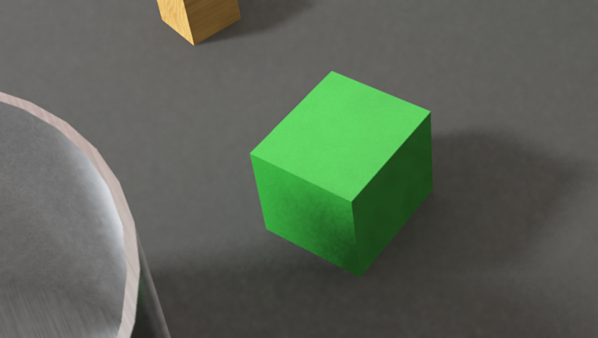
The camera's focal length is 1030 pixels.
Q: How much distance separates the camera from the block at (345, 171)?
(A) 49.3cm
(B) 33.1cm
A: (B) 33.1cm
Q: Please tell me the depth of the surface at (597, 309) as seen from the camera.
(A) 121.6cm
(B) 17.3cm
(C) 33.1cm
(D) 63.5cm
A: (C) 33.1cm
Q: does the surface at (383, 176) exceed 14cm in distance from the camera
(A) No
(B) Yes
A: (B) Yes
Q: the depth at the surface at (110, 201)?
(A) 5.7cm
(B) 12.4cm
(C) 26.9cm
(D) 58.4cm
A: (C) 26.9cm
Q: Say the depth of the surface at (335, 117).
(A) 34.8cm
(B) 57.1cm
A: (A) 34.8cm
